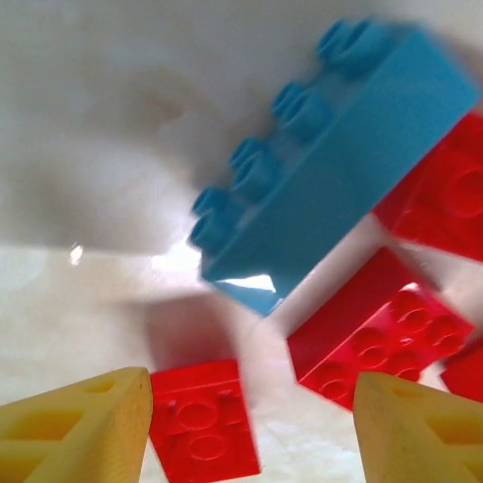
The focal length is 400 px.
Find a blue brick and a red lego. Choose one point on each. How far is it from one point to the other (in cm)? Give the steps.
Blue brick: at (388, 93), depth ≈ 7.0 cm
Red lego: at (383, 324), depth ≈ 11.3 cm
Gap in the image plane ≈ 5.2 cm
Depth gap = 11.3 - 7.0 = 4.3 cm
Distance = √(gap in the image plane² + depth gap²) = √(5.2² + 4.3²) = 6.7 cm
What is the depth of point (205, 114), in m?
0.099
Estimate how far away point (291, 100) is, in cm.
8.7
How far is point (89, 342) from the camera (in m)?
0.130
